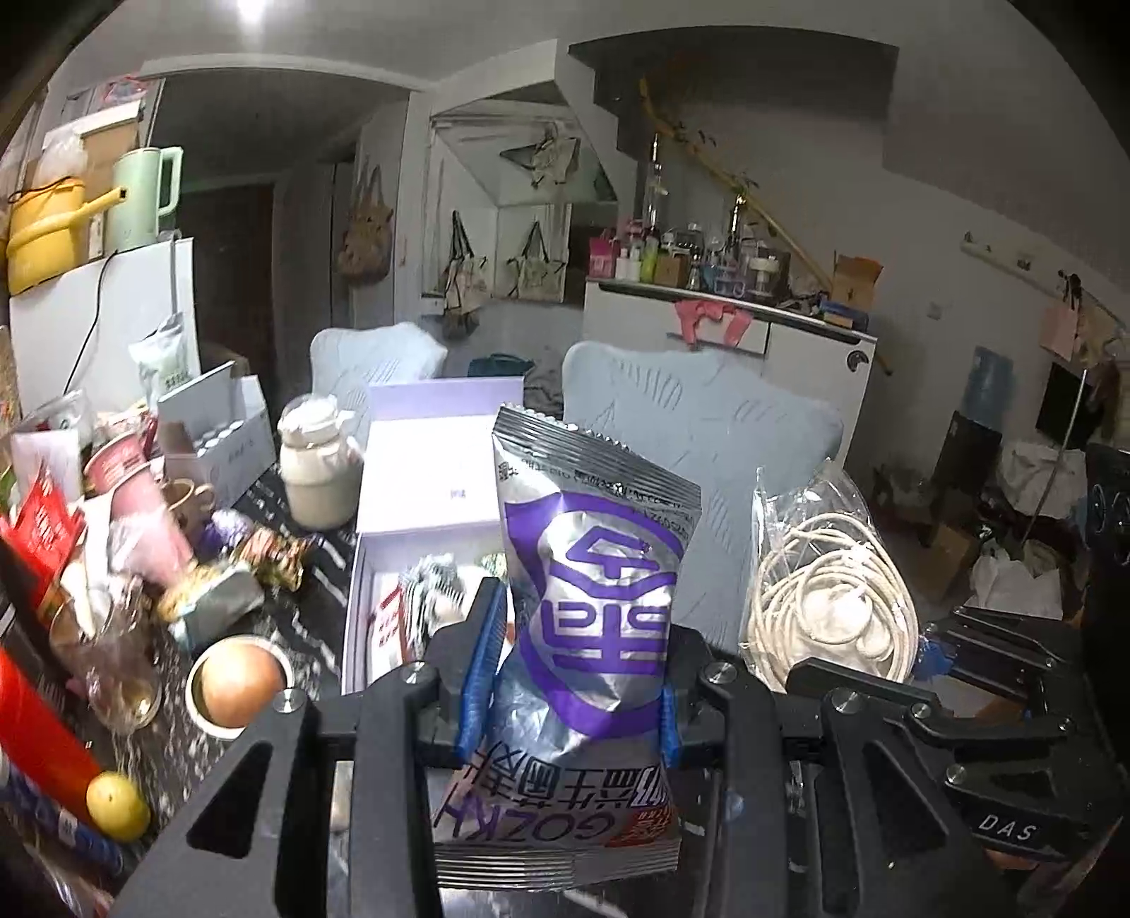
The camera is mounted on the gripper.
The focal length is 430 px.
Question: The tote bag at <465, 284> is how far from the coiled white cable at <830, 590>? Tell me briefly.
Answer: approx 218.7 centimeters

